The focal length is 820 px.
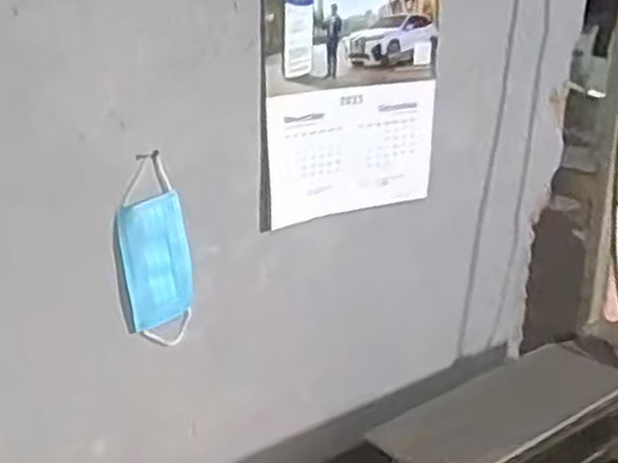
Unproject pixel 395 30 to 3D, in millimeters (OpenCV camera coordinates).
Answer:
(123, -290, 1207)

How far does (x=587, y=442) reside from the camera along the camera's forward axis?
1.414m

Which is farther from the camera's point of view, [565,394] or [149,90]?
[565,394]

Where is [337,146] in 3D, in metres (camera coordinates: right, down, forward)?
(0.040, -0.124, 1.214)

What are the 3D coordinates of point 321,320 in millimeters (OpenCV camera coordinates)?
(18, 142, 1328)

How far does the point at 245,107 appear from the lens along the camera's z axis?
110.3 cm

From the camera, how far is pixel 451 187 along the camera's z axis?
1408 mm

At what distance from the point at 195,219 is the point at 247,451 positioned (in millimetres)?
398

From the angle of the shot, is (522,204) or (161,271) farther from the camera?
(522,204)

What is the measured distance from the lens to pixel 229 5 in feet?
3.451

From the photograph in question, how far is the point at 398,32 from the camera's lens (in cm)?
120.9

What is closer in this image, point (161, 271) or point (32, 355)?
point (32, 355)

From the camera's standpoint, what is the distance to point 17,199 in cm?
91.6

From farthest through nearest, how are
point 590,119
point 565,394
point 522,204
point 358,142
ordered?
point 590,119 > point 522,204 > point 565,394 > point 358,142

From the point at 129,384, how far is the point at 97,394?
0.056m

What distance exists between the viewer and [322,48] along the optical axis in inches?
45.23

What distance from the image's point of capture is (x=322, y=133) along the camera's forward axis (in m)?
1.189

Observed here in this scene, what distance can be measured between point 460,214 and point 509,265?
0.211 metres

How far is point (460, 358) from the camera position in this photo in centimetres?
156.4

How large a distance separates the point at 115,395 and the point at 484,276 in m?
0.766

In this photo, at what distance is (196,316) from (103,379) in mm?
157

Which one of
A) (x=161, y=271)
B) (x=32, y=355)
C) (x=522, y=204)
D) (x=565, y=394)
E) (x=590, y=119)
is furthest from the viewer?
(x=590, y=119)

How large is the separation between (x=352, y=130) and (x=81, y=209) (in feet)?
1.434
